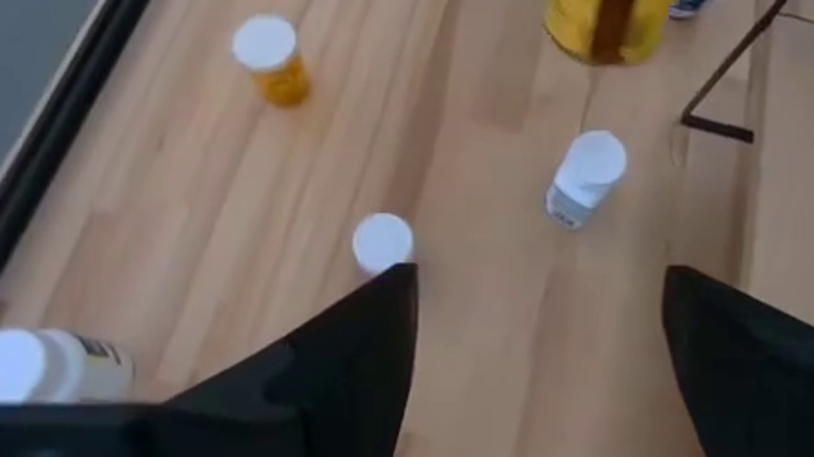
Suppose the picture is mirrored left-to-right. Is the white cap at (384, 237) then to the right or left of the small white bottle at (592, 169)? -> right
If a hook dragged the small white bottle at (592, 169) horizontally until it reached the nearer side edge of the picture, would it move right or left? -> right
